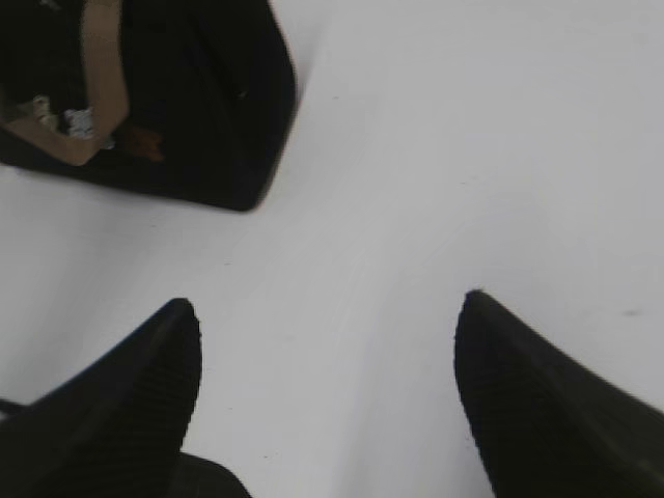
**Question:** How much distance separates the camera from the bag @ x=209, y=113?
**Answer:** 36.8 cm

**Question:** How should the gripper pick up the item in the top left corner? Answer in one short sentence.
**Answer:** Grip it gently by the brown strap and lift slowly.

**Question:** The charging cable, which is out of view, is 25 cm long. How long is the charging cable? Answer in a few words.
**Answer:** 25 cm

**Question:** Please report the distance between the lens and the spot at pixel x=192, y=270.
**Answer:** 40.4 cm

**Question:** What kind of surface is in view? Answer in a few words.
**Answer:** A plain white surface with small marks

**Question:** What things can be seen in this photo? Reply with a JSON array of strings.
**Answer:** ["black bag-like object with a brown strap", "white surface", "dark gripper fingers"]

